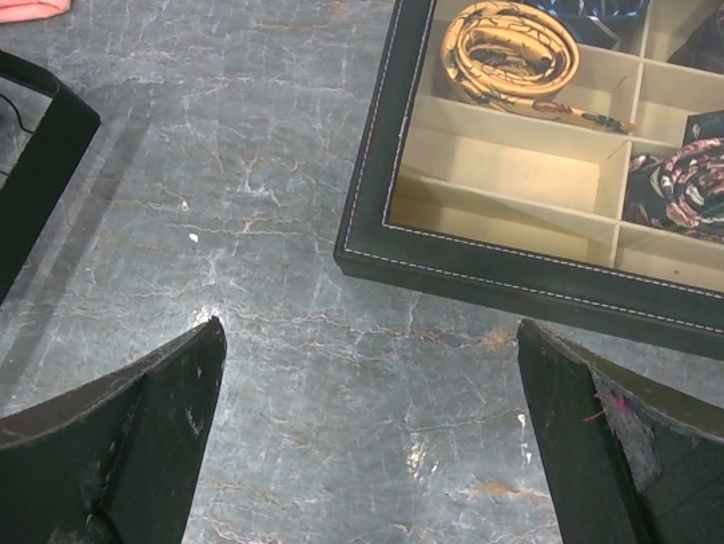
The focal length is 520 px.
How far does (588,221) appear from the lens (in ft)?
1.053

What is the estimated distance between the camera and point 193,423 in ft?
0.412

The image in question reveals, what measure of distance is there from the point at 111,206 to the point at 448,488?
31.7 centimetres

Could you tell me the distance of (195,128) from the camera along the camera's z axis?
1.319 feet

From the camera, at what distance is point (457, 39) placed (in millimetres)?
325

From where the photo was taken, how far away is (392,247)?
29.9 centimetres

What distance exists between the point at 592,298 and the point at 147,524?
25.7 centimetres

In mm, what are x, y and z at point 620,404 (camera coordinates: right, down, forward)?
(44, 22, 87)

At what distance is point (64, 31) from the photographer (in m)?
0.422

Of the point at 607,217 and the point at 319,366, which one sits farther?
the point at 319,366

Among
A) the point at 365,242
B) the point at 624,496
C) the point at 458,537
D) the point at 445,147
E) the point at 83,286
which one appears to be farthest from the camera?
the point at 83,286

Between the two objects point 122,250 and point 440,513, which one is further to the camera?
point 122,250

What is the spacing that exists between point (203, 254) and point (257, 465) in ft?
0.504

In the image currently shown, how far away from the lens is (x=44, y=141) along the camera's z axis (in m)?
0.343

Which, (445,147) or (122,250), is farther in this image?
(122,250)

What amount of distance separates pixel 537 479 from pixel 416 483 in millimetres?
82

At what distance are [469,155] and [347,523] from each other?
0.254 m

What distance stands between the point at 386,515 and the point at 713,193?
11.45 inches

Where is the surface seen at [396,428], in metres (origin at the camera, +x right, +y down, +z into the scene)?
(0.024, 0.107, 0.358)

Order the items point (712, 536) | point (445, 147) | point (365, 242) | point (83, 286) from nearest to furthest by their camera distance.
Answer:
point (712, 536)
point (365, 242)
point (445, 147)
point (83, 286)

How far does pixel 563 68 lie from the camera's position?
0.319 metres

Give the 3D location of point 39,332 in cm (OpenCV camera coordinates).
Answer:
(-23.3, 4.3, 38.2)

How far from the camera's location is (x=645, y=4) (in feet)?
1.085
